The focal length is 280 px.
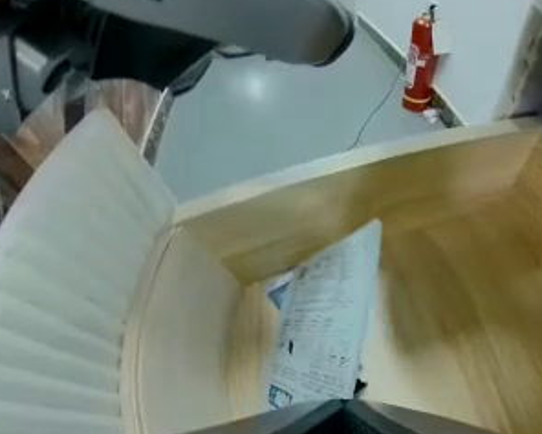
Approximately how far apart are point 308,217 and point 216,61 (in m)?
2.27

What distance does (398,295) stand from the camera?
0.667 ft

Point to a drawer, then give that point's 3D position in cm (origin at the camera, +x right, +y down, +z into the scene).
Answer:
(539, 312), at (21.7, 7.2, 14.9)

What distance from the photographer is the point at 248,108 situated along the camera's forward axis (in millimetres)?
1532

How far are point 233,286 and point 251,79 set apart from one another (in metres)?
1.78

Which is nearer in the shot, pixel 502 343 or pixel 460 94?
pixel 502 343

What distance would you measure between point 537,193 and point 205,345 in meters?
0.29

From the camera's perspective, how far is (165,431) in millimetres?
115

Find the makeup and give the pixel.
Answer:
[328, 312]

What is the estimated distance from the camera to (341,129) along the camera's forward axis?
1256 mm

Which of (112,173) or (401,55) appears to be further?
(401,55)

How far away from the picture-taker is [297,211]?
0.18 metres

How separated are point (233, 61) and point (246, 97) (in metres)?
0.62

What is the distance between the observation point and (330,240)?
0.721 ft

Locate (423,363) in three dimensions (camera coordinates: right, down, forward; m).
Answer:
(0.111, 0.109, 0.166)

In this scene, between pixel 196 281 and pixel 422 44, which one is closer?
pixel 196 281

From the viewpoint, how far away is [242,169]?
1242 mm

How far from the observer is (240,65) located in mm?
1933

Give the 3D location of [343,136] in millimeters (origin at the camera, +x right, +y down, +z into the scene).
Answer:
(312, -371, 1221)
